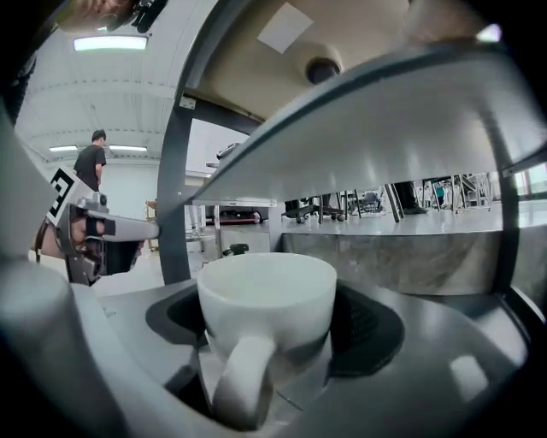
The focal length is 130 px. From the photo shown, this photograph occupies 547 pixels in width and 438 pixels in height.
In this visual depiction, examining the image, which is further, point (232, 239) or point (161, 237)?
point (232, 239)

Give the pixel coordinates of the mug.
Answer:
(266, 296)

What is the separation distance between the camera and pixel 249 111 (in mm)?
386

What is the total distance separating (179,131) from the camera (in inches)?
10.12

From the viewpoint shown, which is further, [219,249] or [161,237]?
[219,249]

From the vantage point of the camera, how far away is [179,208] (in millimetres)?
264

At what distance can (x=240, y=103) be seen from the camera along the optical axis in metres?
0.35

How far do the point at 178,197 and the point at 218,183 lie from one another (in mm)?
158

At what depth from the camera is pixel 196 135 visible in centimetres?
146.9

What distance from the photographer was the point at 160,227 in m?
0.23

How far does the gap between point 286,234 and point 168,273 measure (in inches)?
14.81

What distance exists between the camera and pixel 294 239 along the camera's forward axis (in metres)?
0.44

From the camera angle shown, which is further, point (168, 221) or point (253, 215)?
point (253, 215)

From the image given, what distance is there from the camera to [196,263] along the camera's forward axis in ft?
3.25

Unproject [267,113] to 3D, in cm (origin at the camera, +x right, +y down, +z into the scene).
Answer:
(-0.8, -37.5, 40.1)

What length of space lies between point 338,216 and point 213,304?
3.657 feet

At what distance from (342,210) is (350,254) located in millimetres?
833

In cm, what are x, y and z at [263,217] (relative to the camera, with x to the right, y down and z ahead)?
(-8.1, 2.3, 157.8)
